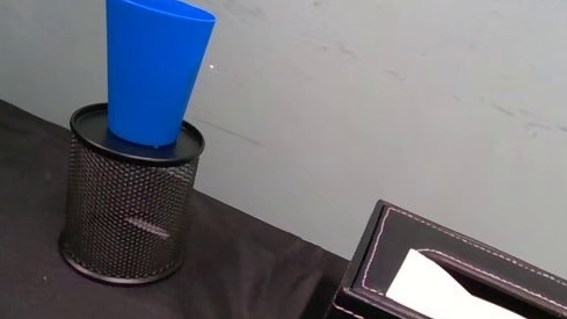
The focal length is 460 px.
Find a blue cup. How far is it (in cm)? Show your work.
Location: (159, 34)
Edge pixels: (108, 56), (194, 84)
Size in pixels = √((194 − 108)² + (84 − 56)²) = 90 px
Physical size ≈ 5.0 cm
Distance = focal length × physical size / size in pixels = 460 × 5.0 / 90 = 25.6 cm
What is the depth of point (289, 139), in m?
0.72
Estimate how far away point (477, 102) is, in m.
0.62
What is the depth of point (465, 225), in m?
0.69
